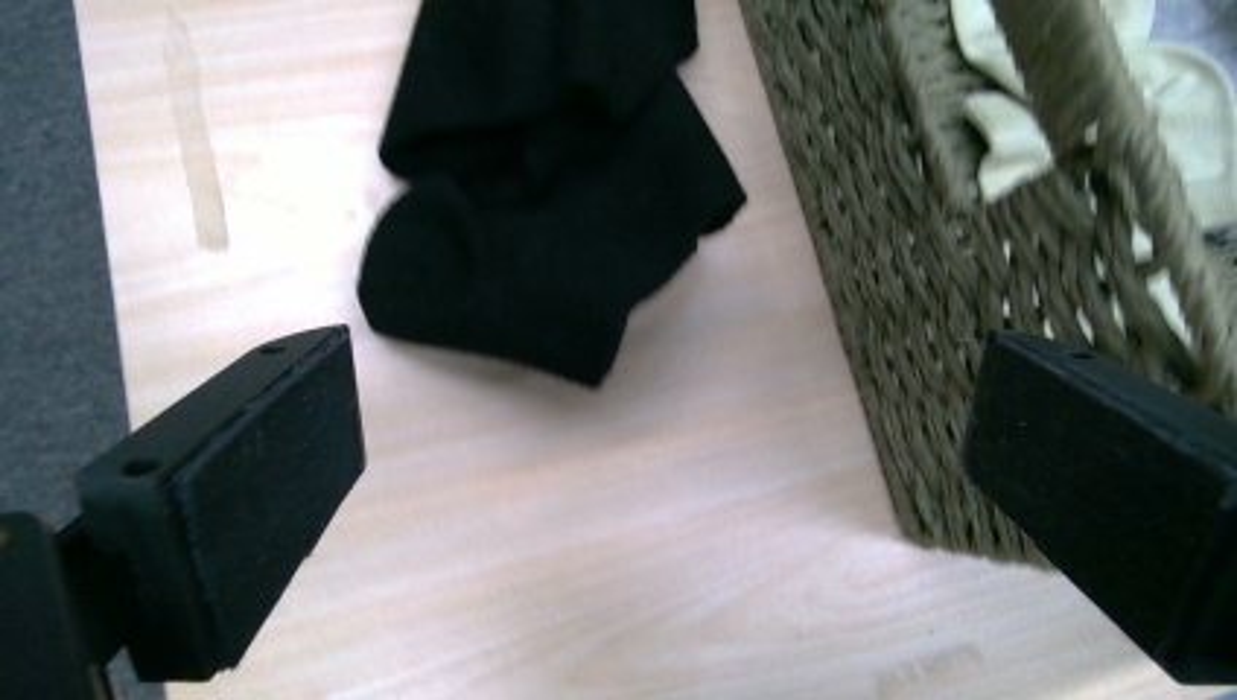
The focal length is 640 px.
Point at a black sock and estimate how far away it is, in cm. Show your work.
Location: (547, 220)
Endpoints: (380, 150), (740, 209)
Apparent size = √((740 − 380)² + (209 − 150)²) = 365 px
True size ≈ 12.5 cm
Depth = focal length × true size / apparent size = 640 × 12.5 / 365 = 21.9 cm
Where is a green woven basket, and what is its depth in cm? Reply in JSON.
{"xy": [888, 275], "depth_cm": 19.3}
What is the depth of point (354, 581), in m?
0.193
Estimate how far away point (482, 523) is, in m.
0.201
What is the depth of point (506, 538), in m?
0.201
